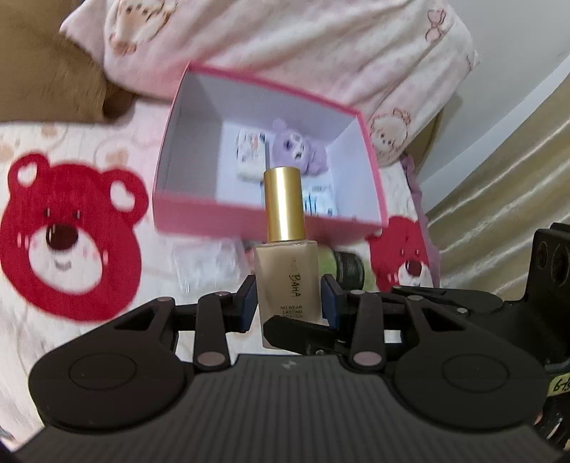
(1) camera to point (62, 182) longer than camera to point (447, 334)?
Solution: yes
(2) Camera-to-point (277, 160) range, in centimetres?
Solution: 39.9
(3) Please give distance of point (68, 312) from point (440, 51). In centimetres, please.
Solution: 67.0
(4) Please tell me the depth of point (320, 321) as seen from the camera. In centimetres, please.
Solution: 14.5
